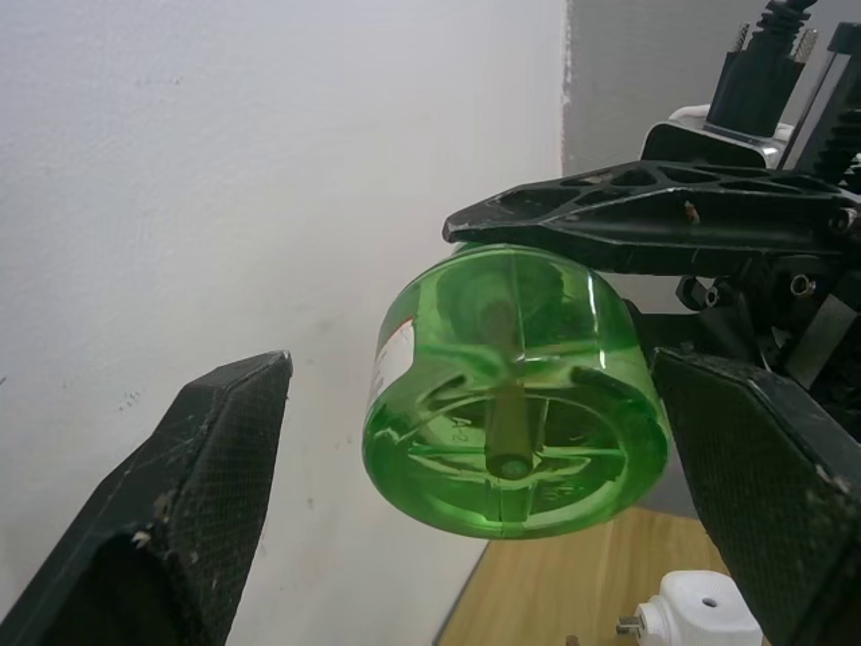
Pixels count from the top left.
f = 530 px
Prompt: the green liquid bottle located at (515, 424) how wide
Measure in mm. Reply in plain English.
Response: The green liquid bottle located at (515, 424) measures 51 millimetres across.

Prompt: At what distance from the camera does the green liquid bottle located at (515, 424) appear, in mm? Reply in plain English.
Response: In this image, the depth of the green liquid bottle located at (515, 424) is roughly 92 millimetres.

